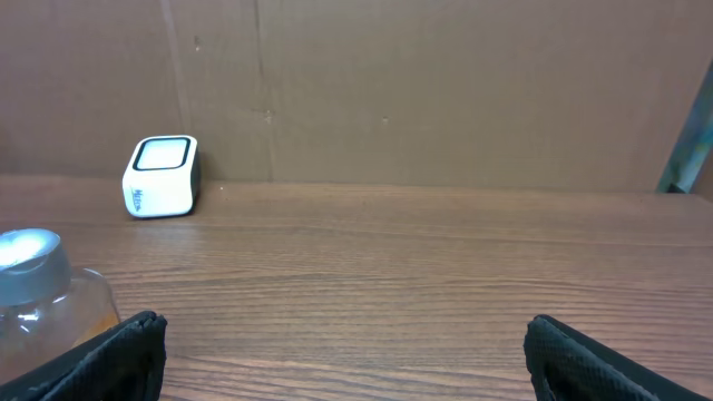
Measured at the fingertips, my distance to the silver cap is sixteen centimetres.
